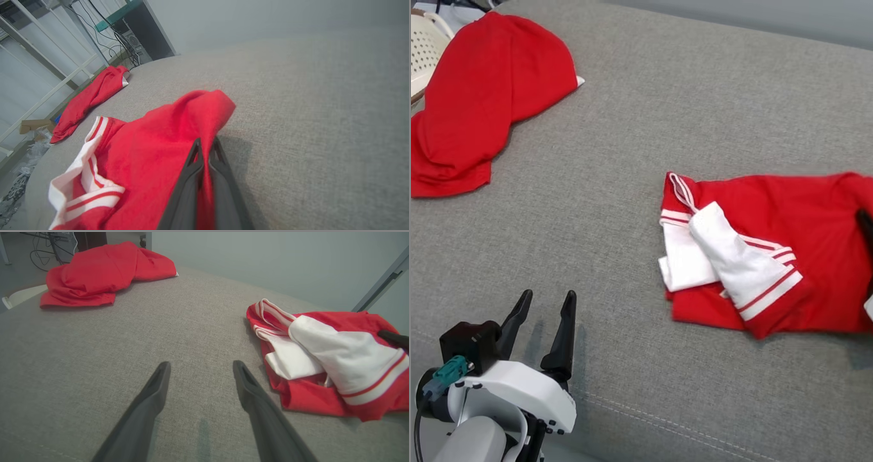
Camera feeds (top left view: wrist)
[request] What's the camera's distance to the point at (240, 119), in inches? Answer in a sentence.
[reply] The point at (240, 119) sits 6.4 inches from the camera.
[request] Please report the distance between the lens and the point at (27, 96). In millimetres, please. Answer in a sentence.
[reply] From where the picture was taken, the point at (27, 96) is about 1383 millimetres away.
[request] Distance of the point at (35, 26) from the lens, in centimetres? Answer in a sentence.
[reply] In camera coordinates, the point at (35, 26) has a depth of 128.1 centimetres.
